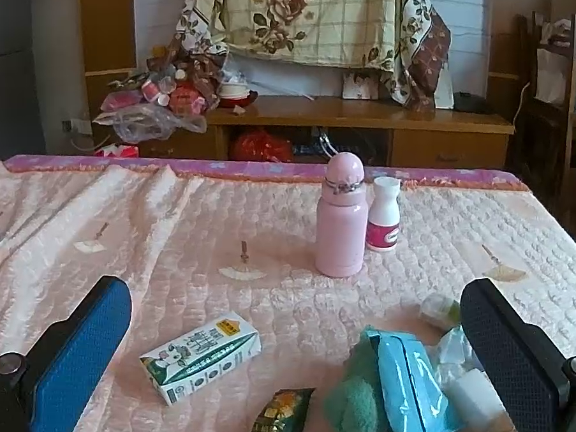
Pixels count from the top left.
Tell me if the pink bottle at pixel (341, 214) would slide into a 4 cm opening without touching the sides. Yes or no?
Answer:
no
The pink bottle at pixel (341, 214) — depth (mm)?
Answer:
about 493 mm
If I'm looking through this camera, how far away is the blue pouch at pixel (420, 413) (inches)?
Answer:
about 10.8 in
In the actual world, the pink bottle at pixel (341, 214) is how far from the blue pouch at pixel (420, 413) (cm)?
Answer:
about 26.9 cm
